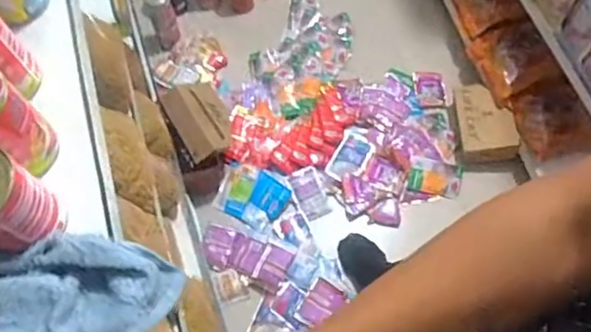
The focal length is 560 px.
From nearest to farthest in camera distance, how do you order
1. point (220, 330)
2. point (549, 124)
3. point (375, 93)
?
point (220, 330)
point (549, 124)
point (375, 93)

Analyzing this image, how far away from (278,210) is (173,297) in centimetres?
96.1

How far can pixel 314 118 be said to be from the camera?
1581mm

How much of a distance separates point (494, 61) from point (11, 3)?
1.24 metres

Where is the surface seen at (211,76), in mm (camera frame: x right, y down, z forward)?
(-254, -269, 1681)

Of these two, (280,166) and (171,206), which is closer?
(171,206)

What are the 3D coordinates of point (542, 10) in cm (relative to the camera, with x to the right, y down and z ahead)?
(55.5, -35.0, 125.4)

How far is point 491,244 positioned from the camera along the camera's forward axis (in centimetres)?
33.8

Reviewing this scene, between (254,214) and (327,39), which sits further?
(327,39)

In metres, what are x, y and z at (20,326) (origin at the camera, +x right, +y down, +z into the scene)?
(-0.240, 0.140, 0.487)

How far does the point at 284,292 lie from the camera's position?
139.7 cm

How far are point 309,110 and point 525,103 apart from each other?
572mm

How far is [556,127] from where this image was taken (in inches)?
55.61

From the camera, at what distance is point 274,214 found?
1.50m

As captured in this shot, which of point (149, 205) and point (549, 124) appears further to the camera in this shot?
point (549, 124)

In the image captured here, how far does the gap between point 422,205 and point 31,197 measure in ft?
3.86

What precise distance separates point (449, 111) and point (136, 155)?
1053mm

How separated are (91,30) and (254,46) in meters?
0.94

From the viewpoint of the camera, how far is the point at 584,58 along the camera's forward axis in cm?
116.6

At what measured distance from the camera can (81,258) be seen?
495mm

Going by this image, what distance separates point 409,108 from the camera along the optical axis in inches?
62.41

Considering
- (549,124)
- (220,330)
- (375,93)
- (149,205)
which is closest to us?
(149,205)

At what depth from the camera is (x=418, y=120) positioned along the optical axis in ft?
5.20
